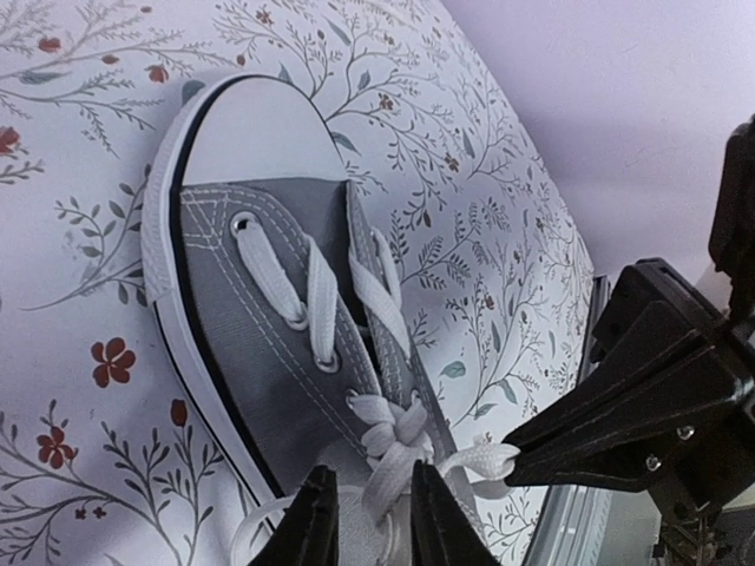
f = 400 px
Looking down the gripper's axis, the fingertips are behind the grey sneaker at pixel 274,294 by 43 millimeters.
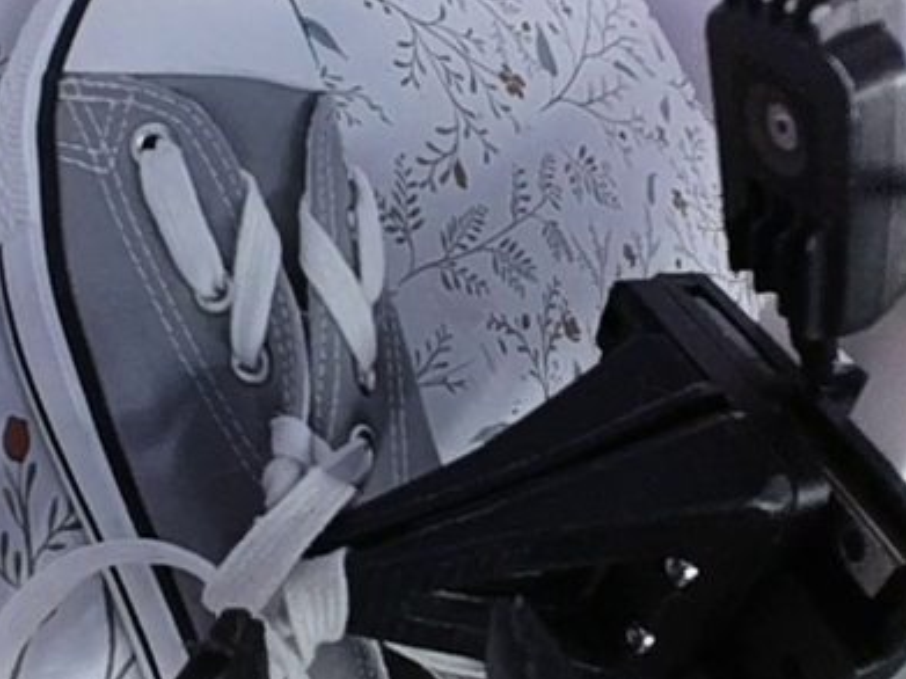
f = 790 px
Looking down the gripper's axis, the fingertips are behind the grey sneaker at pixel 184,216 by 79 millimeters.
